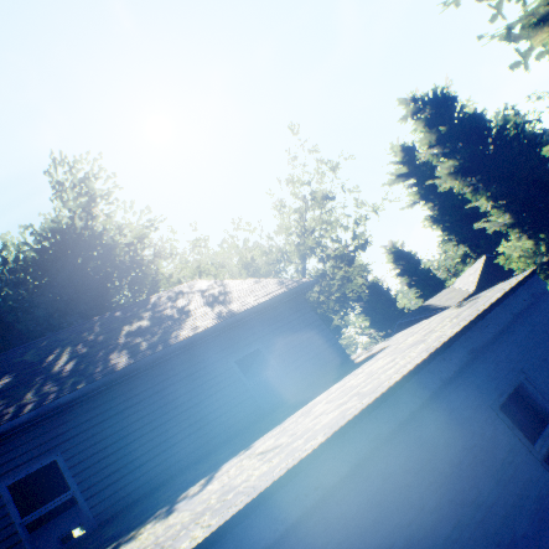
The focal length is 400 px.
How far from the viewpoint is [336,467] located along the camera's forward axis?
3520 millimetres

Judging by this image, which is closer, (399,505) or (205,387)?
(399,505)

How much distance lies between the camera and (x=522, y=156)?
2289 centimetres

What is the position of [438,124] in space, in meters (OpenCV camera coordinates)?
(9.76, -8.78, 24.91)

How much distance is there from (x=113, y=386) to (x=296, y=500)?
6106mm

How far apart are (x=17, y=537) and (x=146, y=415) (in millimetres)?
2849

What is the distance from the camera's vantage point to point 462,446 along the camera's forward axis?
13.8ft

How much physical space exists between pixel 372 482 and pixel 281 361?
21.1 feet

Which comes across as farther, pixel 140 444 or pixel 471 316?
pixel 140 444

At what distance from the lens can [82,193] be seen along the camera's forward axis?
25964 millimetres

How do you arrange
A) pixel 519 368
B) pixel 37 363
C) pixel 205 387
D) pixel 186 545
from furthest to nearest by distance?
pixel 37 363, pixel 205 387, pixel 519 368, pixel 186 545

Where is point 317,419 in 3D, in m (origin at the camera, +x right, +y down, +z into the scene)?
(0.53, 1.78, 4.67)

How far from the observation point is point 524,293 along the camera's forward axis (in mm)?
6344

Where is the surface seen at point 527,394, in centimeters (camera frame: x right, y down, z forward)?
(350, 169, 539)

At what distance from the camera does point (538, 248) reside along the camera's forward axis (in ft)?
75.0

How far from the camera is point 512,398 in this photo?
17.2ft

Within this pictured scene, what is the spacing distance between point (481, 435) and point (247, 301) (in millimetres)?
7506

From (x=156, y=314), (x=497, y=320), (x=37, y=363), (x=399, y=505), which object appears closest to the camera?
(x=399, y=505)

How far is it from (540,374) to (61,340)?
1265 cm

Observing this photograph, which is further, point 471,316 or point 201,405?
point 201,405

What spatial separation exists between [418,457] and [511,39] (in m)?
7.30

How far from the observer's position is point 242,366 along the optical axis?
542 inches

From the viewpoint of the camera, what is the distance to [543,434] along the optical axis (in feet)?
16.6
